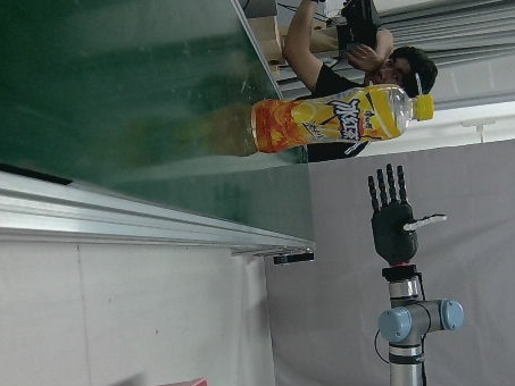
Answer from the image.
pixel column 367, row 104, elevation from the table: 14.0 centimetres.
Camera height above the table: 10.9 centimetres.
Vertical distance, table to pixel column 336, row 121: 10.3 centimetres.
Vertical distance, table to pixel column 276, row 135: 2.8 centimetres.
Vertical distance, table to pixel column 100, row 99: 0.0 centimetres.
